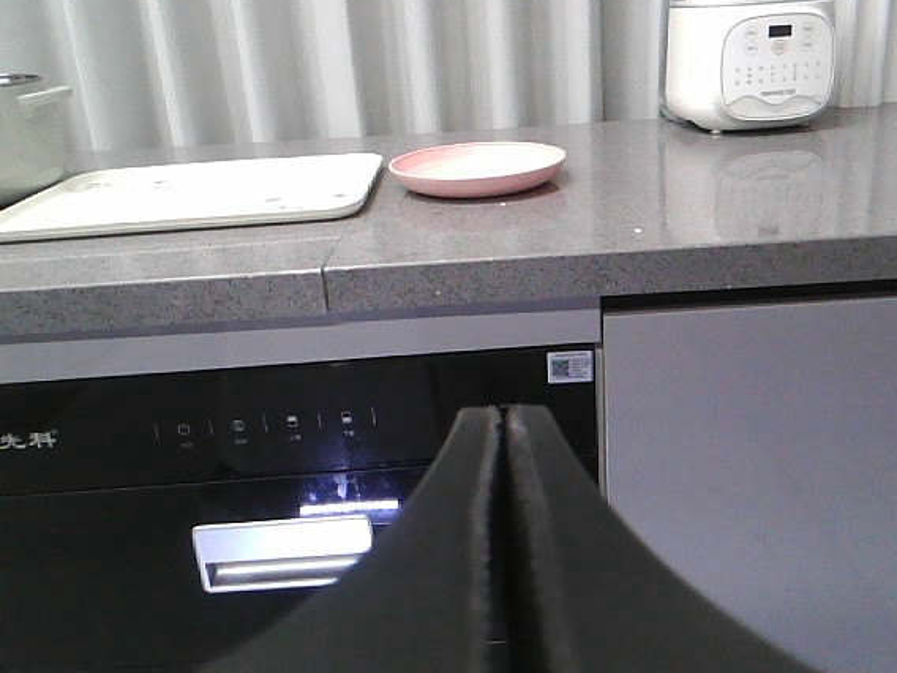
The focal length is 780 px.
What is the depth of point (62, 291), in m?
0.627
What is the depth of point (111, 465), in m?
0.698
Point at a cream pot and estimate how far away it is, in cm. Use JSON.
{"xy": [33, 150], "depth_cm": 87.6}
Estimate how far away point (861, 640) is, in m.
0.783
